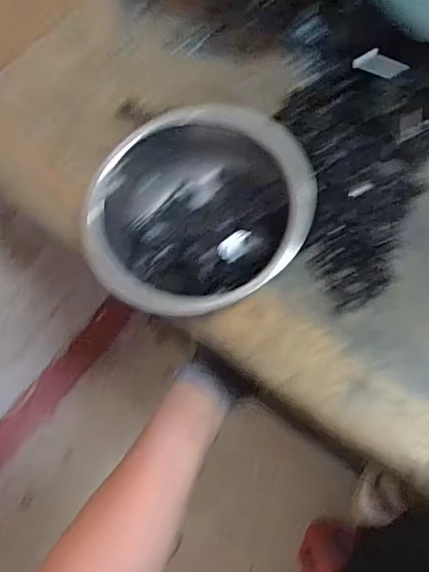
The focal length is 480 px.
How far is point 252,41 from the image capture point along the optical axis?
0.532 meters

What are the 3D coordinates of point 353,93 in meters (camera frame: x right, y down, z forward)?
(0.145, -0.200, 0.473)

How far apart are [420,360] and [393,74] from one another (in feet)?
0.942

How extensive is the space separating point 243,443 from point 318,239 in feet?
2.368

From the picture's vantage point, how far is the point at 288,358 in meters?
0.394

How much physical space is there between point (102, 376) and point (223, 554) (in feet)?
1.521

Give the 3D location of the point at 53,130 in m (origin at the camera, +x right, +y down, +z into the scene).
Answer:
(-0.170, -0.168, 0.529)

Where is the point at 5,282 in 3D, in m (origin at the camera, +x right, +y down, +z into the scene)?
(-0.327, -0.009, 0.812)

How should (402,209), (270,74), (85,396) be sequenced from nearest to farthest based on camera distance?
(402,209)
(270,74)
(85,396)

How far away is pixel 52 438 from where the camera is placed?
44.61 inches

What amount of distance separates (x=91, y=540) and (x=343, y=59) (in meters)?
0.501

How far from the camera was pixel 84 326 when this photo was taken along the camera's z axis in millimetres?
1055

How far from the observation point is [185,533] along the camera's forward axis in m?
1.015

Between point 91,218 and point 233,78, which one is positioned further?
point 233,78

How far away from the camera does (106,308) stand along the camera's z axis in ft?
3.538

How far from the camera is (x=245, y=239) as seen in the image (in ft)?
1.356

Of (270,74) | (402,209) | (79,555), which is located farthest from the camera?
(270,74)

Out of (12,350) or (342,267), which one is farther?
(12,350)

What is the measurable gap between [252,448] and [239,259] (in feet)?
2.369

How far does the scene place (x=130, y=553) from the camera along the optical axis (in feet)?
1.262

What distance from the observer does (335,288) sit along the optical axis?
0.407 meters

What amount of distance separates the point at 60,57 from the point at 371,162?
36.4 cm
